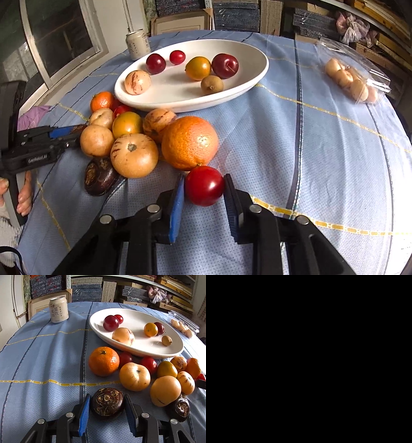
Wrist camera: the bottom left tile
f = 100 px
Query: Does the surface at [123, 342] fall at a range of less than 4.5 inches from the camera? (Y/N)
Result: N
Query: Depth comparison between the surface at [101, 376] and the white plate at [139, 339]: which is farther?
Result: The white plate at [139, 339]
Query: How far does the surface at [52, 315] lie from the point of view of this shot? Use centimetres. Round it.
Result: 28 centimetres
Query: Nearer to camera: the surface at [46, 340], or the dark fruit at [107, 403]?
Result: The dark fruit at [107, 403]
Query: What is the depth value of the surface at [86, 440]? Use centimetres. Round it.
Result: 8 centimetres
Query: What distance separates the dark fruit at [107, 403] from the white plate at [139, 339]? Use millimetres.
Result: 188 millimetres
